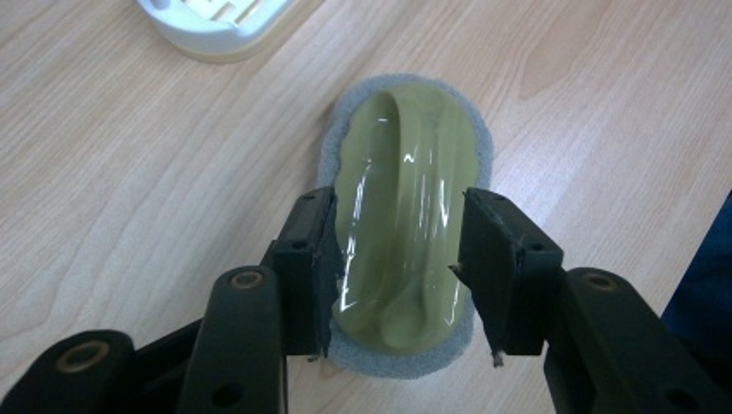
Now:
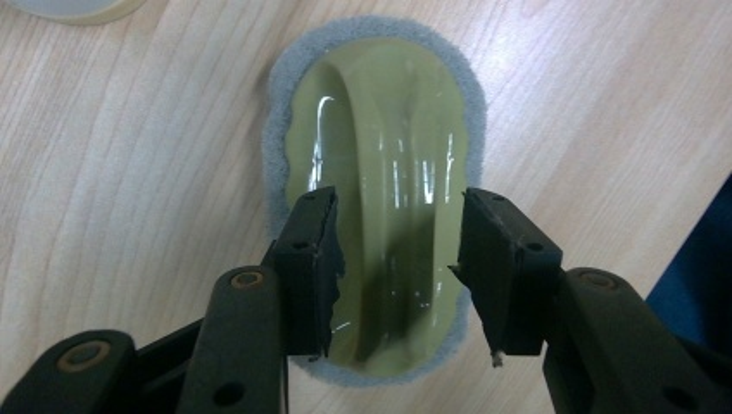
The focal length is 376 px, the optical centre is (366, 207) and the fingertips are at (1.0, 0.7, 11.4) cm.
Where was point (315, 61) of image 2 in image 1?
[371, 94]
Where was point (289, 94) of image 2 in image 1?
[348, 115]
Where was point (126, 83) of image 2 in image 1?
[228, 102]
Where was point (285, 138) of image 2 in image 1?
[341, 144]
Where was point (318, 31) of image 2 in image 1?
[375, 79]
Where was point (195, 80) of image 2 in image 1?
[277, 107]
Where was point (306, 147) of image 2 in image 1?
[357, 150]
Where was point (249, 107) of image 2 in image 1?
[312, 132]
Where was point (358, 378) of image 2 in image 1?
[369, 363]
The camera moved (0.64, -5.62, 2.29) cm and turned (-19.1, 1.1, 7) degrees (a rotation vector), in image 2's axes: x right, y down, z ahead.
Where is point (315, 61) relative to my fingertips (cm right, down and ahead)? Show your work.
In image 1: (371, 94)
Lens distortion: small
Without the rotation = (371, 94) rotated by (19.1, -1.1, -7) degrees = (339, -63)
Shift in y = -63 - 61 = -124 px
Pixels from centre = -63 - 207 = -270 px
Depth = (focal length * move down - pixels from centre * move ahead) / shift = (376 * (-5.62) - (-270) * 2.29) / (-124) = (-2113.12 - (-618.3)) / (-124) = -1494.82 / (-124) = 12.1 cm
Right of the camera = (x - centre x) * depth / focal length = (315 - 366) * 12.1 / 376 = -1.6 cm
Down from the camera = (y - centre y) * depth / focal length = (61 - 207) * 12.1 / 376 = -4.7 cm
From the fingertips = (right, down, depth) - fingertips = (-1.6, -4.7, 12.1) - (1.0, 0.7, 11.4) = (-2.6, -5.4, 0.7) cm
Between the fingers? no
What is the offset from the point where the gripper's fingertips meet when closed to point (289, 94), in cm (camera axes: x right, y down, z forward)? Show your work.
In image 1: (348, 115)
Lens distortion: small
Without the rotation = (348, 115) rotated by (19.1, -1.1, -7) degrees = (316, -32)
Shift in y = -32 - 94 = -126 px
Pixels from centre = -32 - 207 = -239 px
Depth = (focal length * move down - pixels from centre * move ahead) / shift = (376 * (-5.62) - (-239) * 2.29) / (-126) = (-2113.12 - (-547.31)) / (-126) = -1565.81 / (-126) = 12.4 cm
Right of the camera = (x - centre x) * depth / focal length = (289 - 366) * 12.4 / 376 = -2.5 cm
Down from the camera = (y - centre y) * depth / focal length = (94 - 207) * 12.4 / 376 = -3.7 cm
From the fingertips = (right, down, depth) - fingertips = (-2.5, -3.7, 12.4) - (1.0, 0.7, 11.4) = (-3.5, -4.4, 1.0) cm
Between the fingers? no
